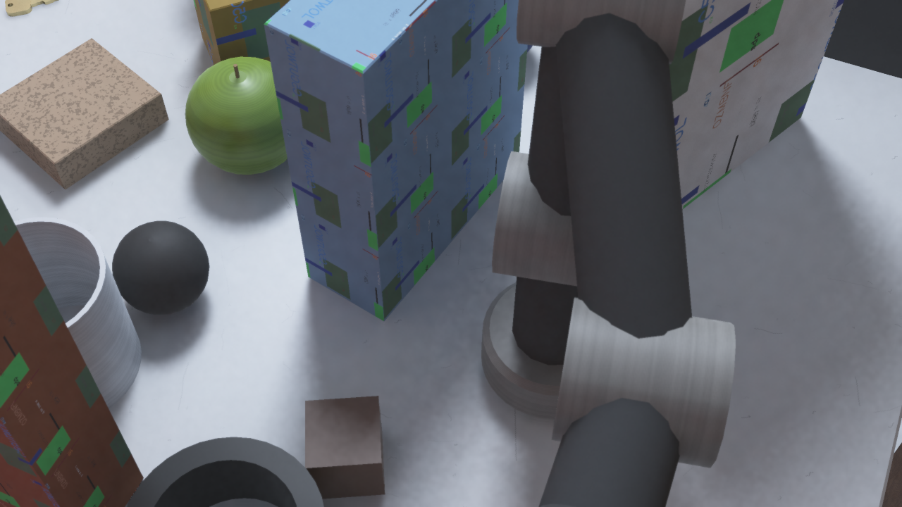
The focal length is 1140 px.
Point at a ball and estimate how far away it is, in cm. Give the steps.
Pixel: (161, 267)
Edges: (143, 224), (179, 311)
Apparent size = √((179 − 143)² + (311 − 224)²) = 94 px
Real size ≈ 5.5 cm
Depth = focal length × real size / apparent size = 1140 × 5.5 / 94 = 66.7 cm
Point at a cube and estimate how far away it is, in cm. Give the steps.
Pixel: (344, 446)
Edges: (340, 399), (346, 496)
Apparent size = √((346 − 340)² + (496 − 399)²) = 97 px
Real size ≈ 5.4 cm
Depth = focal length × real size / apparent size = 1140 × 5.4 / 97 = 63.5 cm
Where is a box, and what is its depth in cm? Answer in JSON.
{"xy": [393, 131], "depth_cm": 58.0}
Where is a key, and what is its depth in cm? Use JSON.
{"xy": [23, 6], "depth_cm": 85.5}
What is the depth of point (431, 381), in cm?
67.2
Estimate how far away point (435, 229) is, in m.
0.70
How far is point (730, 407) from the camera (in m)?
0.66
